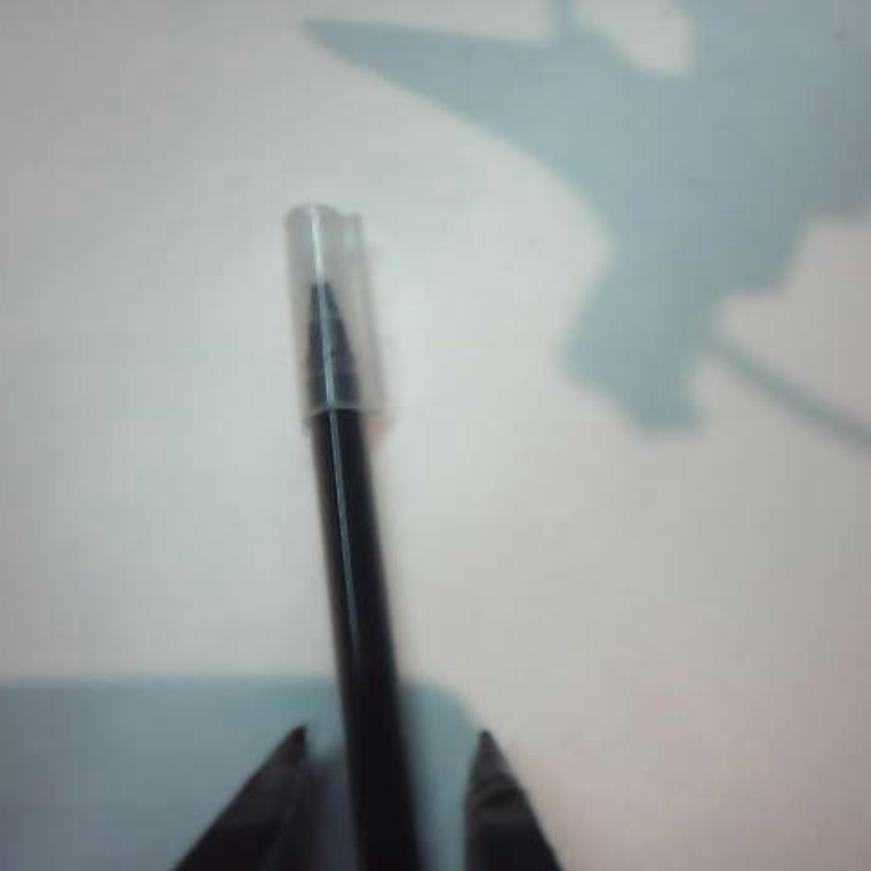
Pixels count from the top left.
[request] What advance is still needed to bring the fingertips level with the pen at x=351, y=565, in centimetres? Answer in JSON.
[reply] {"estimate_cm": 2.3}
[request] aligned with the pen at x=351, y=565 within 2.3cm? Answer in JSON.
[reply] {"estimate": true}
